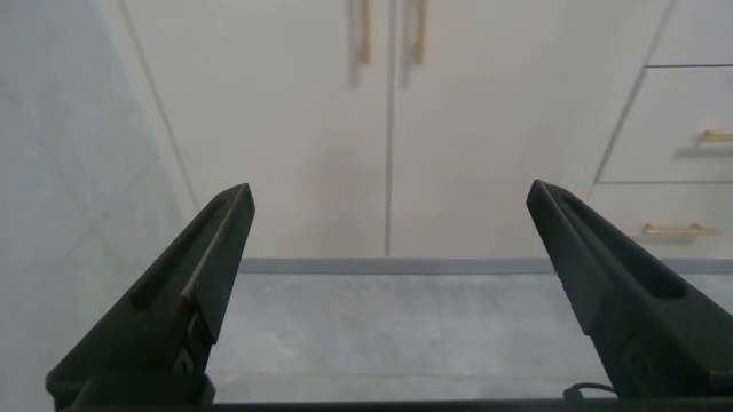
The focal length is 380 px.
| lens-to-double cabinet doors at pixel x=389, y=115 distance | 25.3 in |
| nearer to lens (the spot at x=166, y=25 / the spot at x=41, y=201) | the spot at x=41, y=201 |
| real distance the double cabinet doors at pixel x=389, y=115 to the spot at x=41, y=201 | 20.1 in |
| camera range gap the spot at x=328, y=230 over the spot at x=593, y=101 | 7.5 in |
